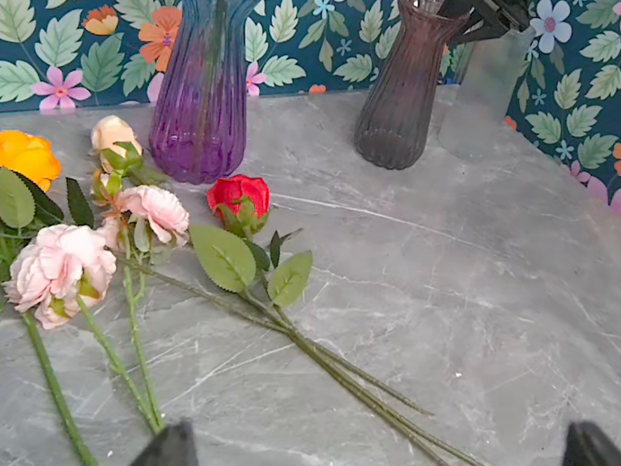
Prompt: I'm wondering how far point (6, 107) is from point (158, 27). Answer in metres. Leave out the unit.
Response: 0.194

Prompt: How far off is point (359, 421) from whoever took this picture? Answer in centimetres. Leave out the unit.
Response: 46.6

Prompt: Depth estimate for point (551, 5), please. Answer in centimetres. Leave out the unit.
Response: 87.0

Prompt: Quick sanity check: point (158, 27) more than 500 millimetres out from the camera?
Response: Yep

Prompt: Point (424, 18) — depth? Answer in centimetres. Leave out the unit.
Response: 61.5

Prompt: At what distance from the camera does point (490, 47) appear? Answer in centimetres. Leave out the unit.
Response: 73.5

